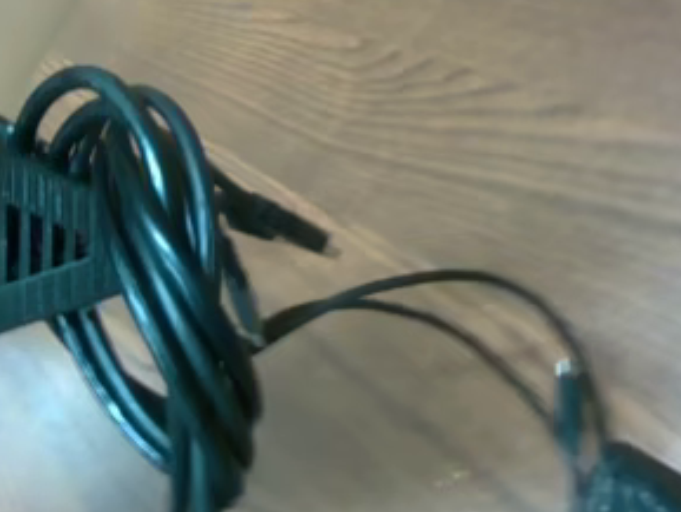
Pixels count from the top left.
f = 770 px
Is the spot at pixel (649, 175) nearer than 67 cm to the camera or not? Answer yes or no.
yes

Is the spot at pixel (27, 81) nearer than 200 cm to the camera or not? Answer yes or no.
yes

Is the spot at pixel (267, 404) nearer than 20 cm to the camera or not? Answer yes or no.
no

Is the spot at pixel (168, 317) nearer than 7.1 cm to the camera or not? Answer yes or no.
no

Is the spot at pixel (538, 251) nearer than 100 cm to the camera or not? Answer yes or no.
yes

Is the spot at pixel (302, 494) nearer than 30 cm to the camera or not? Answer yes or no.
no

